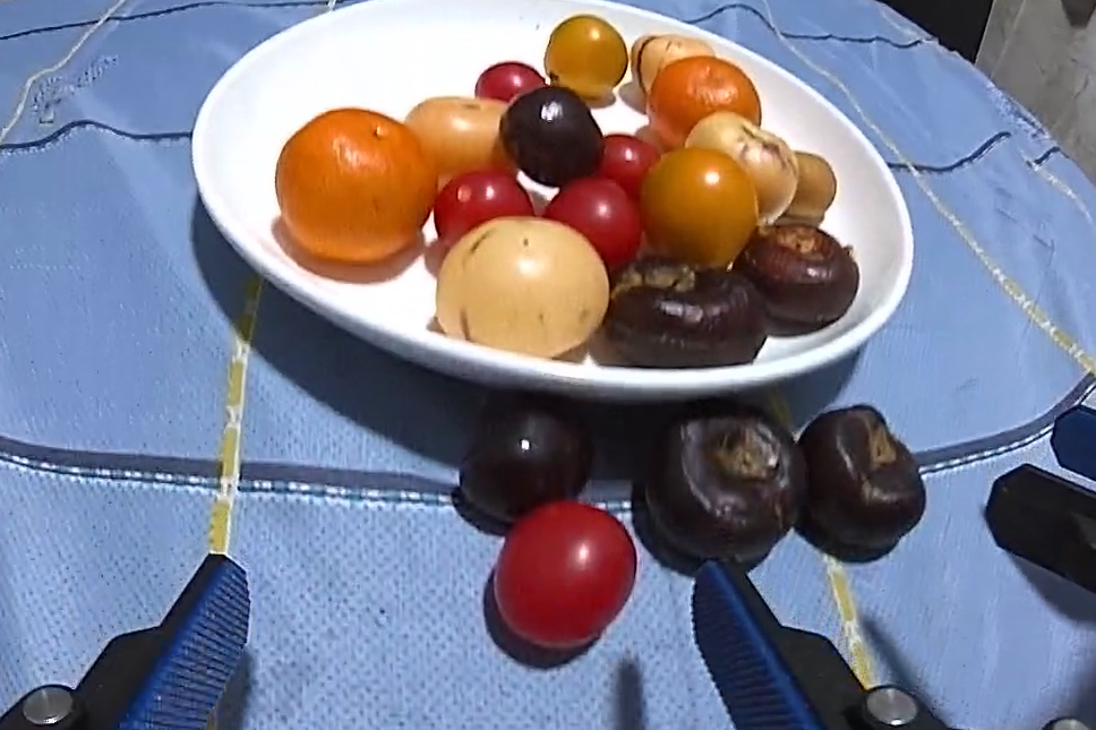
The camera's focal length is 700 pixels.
Does the red tomato seen at (565, 573) fit in 0.07 m of space side to side? Answer yes or no.
yes
What's the actual width across the dark plum seen at (525, 460)? [m] Leave out the unit.
0.028
Which sits closer to the camera, the red tomato seen at (565, 573) or the white plate seen at (299, 94), in this frame?
red tomato
Camera distance of the blue tablecloth seen at (27, 547)? [m] Leave out the unit.
0.150
